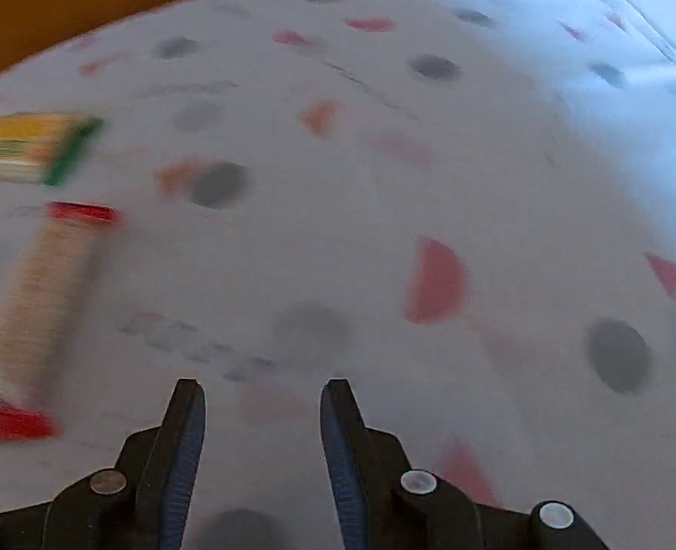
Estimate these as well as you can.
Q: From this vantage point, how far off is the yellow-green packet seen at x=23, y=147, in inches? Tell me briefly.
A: About 9 inches from the camera.
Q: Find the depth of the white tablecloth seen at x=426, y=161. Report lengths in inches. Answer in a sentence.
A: I'd estimate 9 inches.
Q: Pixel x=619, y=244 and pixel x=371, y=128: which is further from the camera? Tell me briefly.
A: Pixel x=371, y=128, I'd say.
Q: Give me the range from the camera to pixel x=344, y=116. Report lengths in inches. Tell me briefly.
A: 10 inches.
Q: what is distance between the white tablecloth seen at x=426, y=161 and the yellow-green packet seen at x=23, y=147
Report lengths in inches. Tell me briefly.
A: Straight line: 9 inches.
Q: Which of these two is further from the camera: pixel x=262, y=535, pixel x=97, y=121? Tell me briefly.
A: Looks like pixel x=97, y=121.
